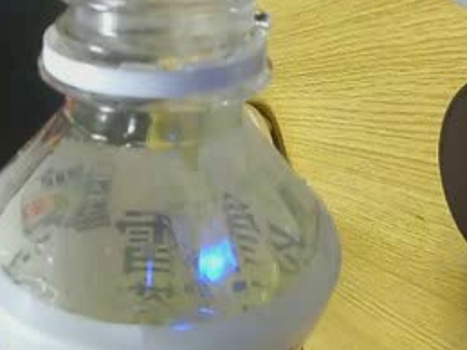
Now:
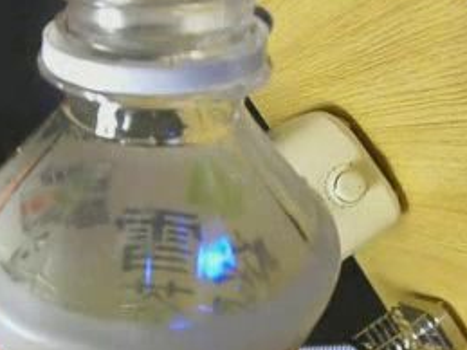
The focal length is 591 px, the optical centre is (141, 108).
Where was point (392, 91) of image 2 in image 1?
[321, 103]
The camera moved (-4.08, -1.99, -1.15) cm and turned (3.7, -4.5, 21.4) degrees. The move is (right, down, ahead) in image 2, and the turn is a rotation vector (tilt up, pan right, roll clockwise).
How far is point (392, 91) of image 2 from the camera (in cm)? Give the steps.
Same point in image 1: (321, 103)
Lens distortion: too large to triangulate
Estimated depth ~ 45.3 cm
